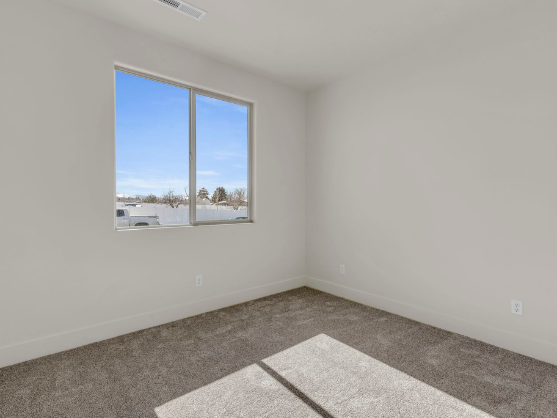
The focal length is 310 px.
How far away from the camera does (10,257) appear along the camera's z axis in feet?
7.39

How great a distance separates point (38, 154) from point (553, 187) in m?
3.80

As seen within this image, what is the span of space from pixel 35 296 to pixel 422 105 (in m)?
3.65

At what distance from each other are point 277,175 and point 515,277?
2618 millimetres

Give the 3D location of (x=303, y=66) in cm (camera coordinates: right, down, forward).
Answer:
(29, -159, 344)

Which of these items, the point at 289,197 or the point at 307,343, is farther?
the point at 289,197

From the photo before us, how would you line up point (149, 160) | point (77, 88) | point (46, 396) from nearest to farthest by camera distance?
point (46, 396), point (77, 88), point (149, 160)

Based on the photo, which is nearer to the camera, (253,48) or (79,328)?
(79,328)

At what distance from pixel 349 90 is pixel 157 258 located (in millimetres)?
2821

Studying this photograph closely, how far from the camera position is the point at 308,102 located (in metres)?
4.19

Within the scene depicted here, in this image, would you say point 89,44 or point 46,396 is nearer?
point 46,396

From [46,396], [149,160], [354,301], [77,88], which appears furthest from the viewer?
[354,301]

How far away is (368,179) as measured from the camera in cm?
344

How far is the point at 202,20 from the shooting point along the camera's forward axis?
2586 mm

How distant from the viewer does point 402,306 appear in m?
3.13

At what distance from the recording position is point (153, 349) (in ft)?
8.07

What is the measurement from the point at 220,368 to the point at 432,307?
2.02m

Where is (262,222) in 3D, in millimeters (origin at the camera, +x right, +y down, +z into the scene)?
(-195, 170, 3790)

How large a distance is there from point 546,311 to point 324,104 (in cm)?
306

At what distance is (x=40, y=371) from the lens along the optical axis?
2.15 meters

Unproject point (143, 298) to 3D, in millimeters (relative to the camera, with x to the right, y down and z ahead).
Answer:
(-1239, 825, 2870)

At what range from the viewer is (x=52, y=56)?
2.40m

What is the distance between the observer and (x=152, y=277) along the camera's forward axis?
292cm
